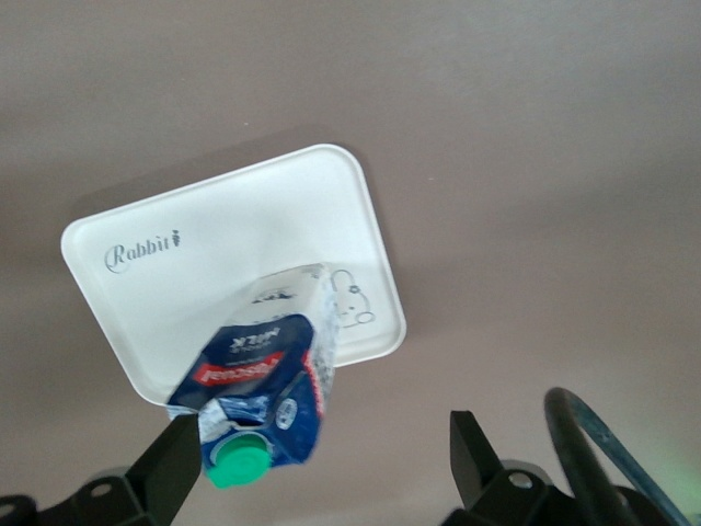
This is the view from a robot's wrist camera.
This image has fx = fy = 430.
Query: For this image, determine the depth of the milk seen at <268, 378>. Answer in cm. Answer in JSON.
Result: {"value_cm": 25.0}
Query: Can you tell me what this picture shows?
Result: A blue and white carton with a green cap is over a white tray with a rabbit drawing on a plain greyish-brown surface, with black gripper parts at the bottom edge.
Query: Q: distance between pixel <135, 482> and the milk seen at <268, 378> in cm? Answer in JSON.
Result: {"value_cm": 13.9}
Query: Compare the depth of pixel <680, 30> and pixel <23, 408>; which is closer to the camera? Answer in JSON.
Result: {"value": "pixel <680, 30>"}
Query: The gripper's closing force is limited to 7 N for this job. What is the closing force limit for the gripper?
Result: The closing force limit is 7 N.
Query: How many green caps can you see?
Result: Just one
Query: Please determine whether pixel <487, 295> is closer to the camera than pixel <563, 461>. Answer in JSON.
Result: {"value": false}
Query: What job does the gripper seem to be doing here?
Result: It seems to be picking up the carton from the white tray or placing it there.
